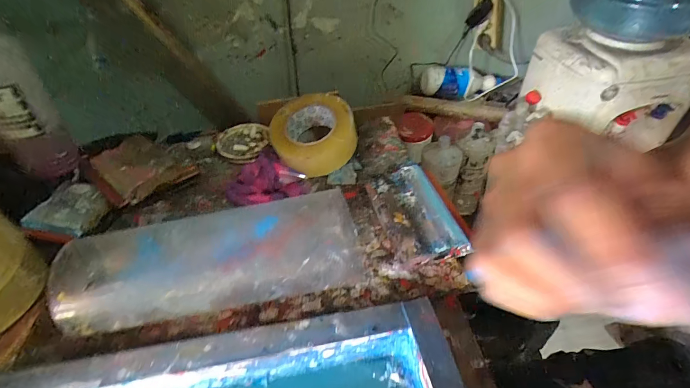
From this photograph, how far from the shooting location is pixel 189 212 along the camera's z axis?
1.716 ft

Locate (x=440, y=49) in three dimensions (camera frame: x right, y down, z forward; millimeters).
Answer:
(255, -385, 933)

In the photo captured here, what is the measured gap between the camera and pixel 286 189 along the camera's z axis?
0.541 metres

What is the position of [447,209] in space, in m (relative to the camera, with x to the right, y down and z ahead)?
(0.134, 0.020, 0.458)

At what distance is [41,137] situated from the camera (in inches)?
20.51

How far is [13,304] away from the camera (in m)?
0.397

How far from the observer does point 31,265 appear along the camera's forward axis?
413mm

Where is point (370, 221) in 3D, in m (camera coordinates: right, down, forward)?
(0.035, 0.038, 0.489)

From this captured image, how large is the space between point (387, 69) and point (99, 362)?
34.03 inches

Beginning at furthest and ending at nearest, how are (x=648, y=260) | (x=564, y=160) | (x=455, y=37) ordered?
1. (x=455, y=37)
2. (x=564, y=160)
3. (x=648, y=260)

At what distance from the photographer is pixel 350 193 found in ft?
1.753

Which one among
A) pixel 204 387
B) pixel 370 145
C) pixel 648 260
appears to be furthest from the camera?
pixel 370 145

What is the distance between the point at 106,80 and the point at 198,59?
24.3cm

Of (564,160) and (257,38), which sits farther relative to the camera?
(257,38)

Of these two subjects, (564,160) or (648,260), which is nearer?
(648,260)

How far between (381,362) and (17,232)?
0.445 m

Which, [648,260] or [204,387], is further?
[204,387]

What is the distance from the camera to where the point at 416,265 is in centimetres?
42.9

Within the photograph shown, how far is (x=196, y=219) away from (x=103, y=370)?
160 millimetres

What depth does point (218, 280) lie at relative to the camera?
34.9 centimetres

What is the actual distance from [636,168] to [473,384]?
28.4cm

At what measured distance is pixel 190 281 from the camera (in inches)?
13.75

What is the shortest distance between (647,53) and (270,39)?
765mm
